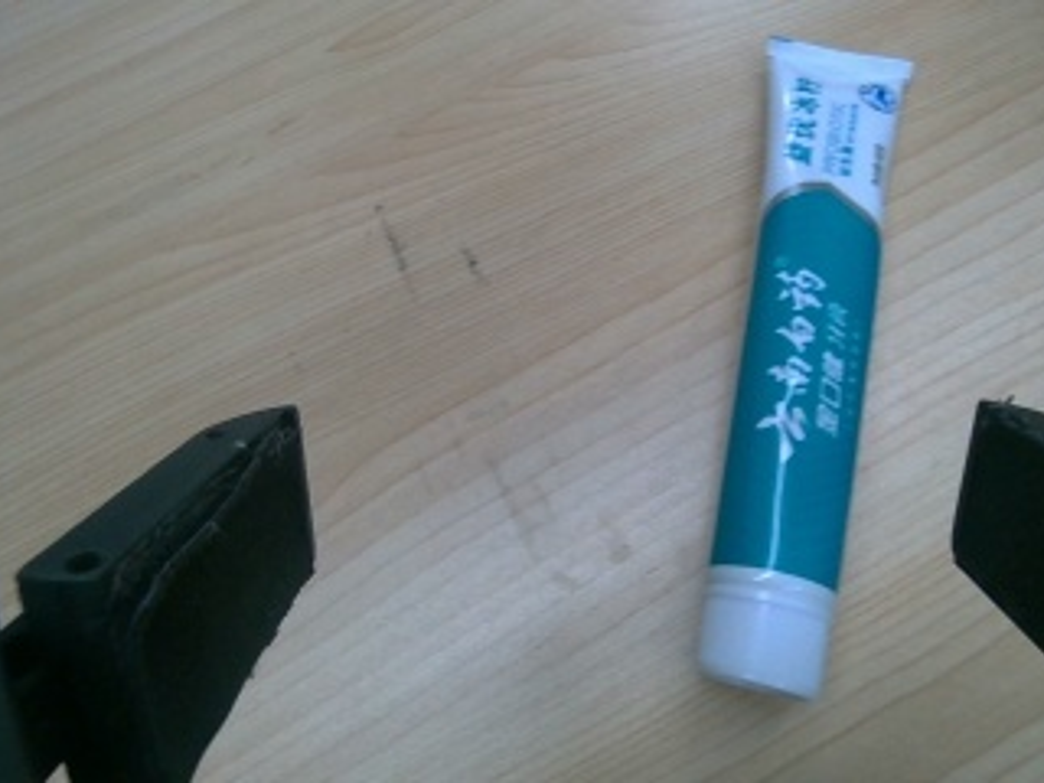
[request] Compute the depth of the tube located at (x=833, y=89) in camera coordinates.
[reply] 218 mm
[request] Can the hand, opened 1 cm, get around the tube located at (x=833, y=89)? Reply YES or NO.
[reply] NO
